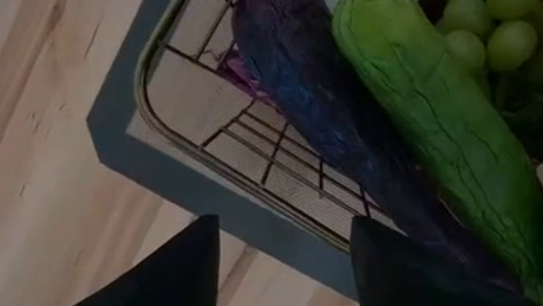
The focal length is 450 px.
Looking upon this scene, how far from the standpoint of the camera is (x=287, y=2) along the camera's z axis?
0.172 metres

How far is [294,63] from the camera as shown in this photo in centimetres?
17.2

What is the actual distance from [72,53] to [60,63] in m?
0.010

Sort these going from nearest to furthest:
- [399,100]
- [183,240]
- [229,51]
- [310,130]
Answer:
[183,240] → [399,100] → [310,130] → [229,51]

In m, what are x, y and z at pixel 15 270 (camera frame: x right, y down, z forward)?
(-0.175, 0.080, 0.295)

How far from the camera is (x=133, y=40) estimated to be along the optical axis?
27.7 centimetres

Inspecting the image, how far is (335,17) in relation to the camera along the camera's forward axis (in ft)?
0.510

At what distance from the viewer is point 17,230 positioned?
292 millimetres

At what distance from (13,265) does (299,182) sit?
7.98 inches

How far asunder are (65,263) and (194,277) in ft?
0.851

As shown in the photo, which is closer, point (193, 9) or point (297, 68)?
point (297, 68)

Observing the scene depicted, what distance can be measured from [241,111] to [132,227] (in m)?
0.105

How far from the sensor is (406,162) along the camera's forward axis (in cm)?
17.8

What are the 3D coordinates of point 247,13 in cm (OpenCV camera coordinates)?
(-1.0, -5.5, 17.8)

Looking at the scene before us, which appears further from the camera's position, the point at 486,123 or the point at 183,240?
the point at 486,123

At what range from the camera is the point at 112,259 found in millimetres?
293

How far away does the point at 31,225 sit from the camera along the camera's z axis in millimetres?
292

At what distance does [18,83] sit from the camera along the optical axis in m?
0.282

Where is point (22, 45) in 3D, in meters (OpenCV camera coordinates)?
(-0.159, -0.069, 0.279)

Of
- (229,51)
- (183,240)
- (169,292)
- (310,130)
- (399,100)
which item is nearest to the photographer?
(169,292)

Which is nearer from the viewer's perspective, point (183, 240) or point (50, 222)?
point (183, 240)

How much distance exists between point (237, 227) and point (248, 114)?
73 millimetres

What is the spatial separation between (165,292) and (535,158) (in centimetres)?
16.0
